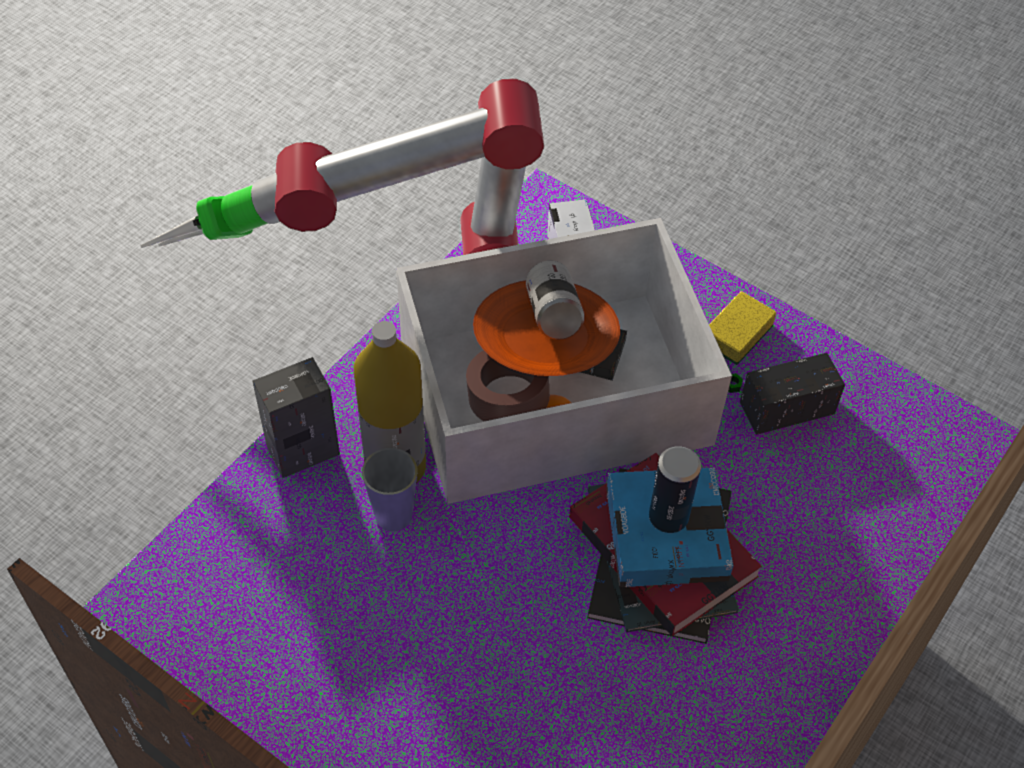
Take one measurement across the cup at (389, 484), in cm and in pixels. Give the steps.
Actual span ≈ 11.8 cm
Endpoints: (389, 448), (389, 530)
Span in pixels = 530 - 448 = 82 px
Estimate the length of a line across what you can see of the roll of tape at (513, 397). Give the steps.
Actual span ≈ 11.3 cm
Endpoints: (466, 379), (541, 409)
Span in pixels = √((541 - 466)² + (409 - 379)²) = 81 px
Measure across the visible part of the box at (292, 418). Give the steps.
Actual span ≈ 10.2 cm
Endpoints: (263, 430), (332, 403)
Span in pixels = √((332 - 263)² + (430 - 403)²) = 74 px
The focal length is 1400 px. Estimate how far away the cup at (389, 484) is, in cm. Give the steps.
Depth = focal length × actual span / span in pixels = 1400 × 11.8 / 82 = 201.5 cm
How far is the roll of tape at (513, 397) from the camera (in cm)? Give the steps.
Depth = focal length × actual span / span in pixels = 1400 × 11.3 / 81 = 195.3 cm
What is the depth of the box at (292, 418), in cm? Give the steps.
Depth = focal length × actual span / span in pixels = 1400 × 10.2 / 74 = 193.0 cm
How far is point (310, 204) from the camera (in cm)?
190.9
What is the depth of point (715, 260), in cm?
317.6
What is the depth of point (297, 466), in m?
1.989
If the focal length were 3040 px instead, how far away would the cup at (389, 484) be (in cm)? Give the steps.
Depth = focal length × actual span / span in pixels = 3040 × 11.8 / 82 = 437.5 cm
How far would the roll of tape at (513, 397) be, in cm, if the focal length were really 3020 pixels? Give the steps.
Depth = focal length × actual span / span in pixels = 3020 × 11.3 / 81 = 421.3 cm
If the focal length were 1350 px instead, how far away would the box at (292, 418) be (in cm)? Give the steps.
Depth = focal length × actual span / span in pixels = 1350 × 10.2 / 74 = 186.1 cm
